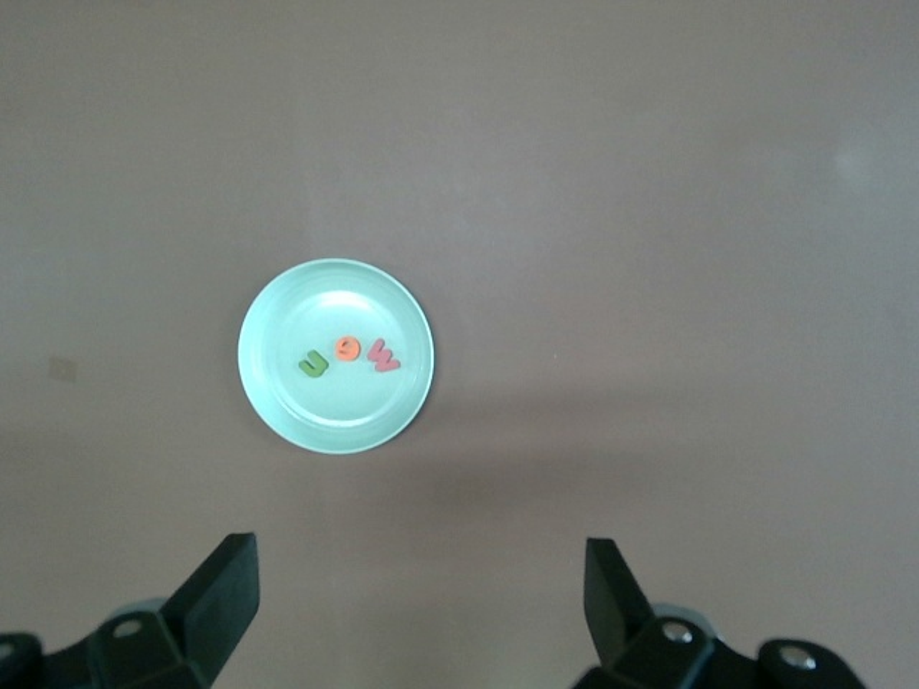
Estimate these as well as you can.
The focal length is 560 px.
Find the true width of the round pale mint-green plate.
0.197 m.
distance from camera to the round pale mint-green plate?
0.586 m.
